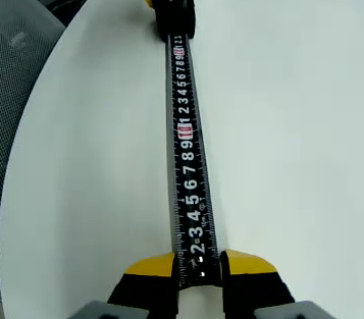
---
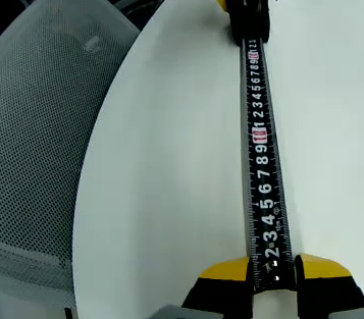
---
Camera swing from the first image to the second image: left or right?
left
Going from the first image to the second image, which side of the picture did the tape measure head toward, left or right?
right
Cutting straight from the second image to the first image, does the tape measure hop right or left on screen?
left
